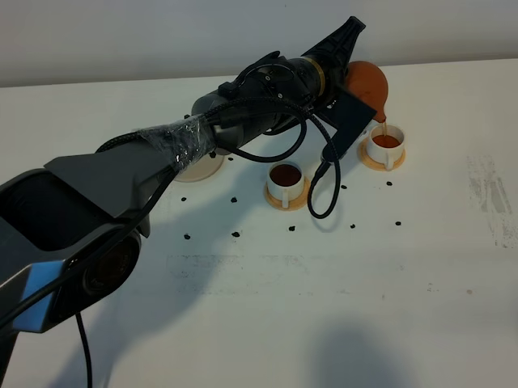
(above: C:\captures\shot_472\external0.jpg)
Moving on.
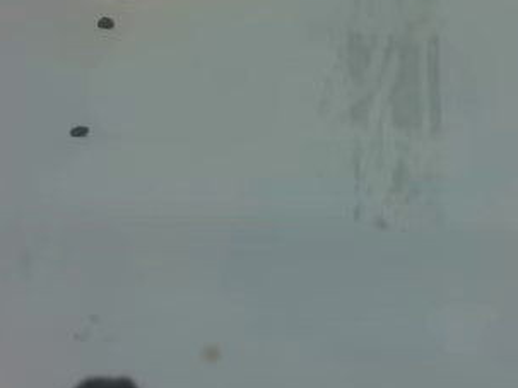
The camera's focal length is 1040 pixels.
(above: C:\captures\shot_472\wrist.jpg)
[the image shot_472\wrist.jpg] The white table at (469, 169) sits 17.7 inches from the camera.
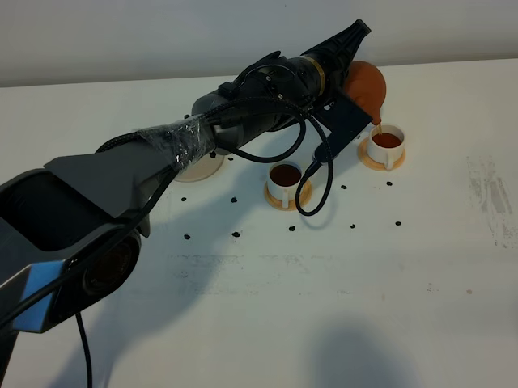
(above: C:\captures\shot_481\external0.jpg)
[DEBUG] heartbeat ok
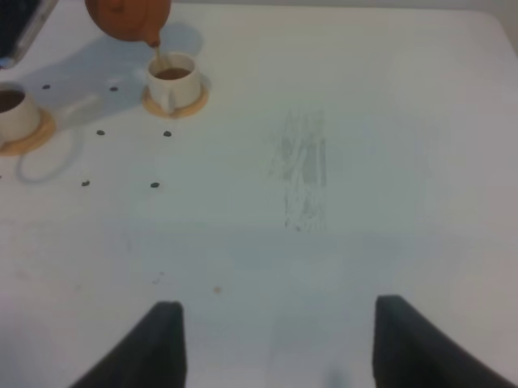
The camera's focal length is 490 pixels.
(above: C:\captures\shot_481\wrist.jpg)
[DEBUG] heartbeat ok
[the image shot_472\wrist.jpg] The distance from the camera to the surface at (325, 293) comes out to 16.2 inches.
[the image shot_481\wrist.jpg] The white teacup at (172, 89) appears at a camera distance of 20.1 inches.
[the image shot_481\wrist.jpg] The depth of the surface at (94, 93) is 22.1 inches.
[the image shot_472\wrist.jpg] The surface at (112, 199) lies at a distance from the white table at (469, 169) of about 6.1 inches.
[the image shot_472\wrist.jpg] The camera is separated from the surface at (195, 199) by 17.5 inches.
